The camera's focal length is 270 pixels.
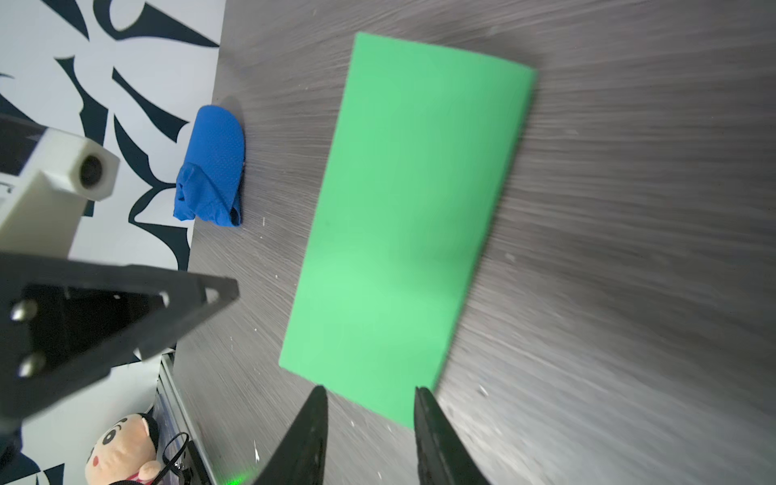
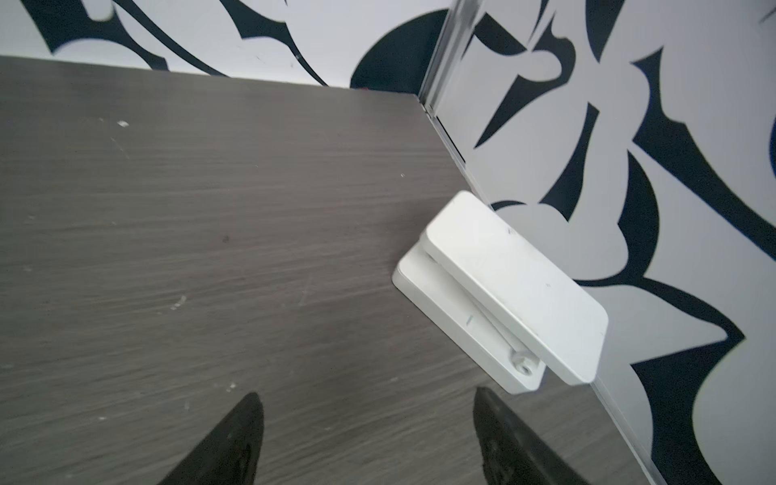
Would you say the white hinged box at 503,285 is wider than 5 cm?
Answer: Yes
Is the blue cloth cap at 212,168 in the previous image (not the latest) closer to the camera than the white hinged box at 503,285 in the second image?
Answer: No
